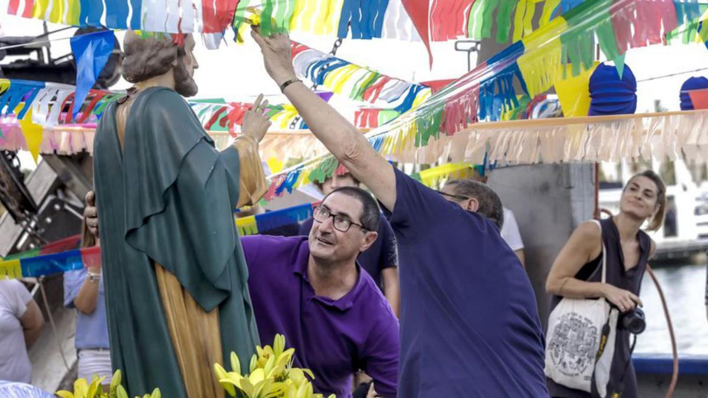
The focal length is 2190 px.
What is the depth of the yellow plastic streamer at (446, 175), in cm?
1493.7
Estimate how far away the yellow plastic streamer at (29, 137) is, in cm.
1232.0
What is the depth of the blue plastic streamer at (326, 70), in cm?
1162.1
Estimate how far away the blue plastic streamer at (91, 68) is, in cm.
860.6
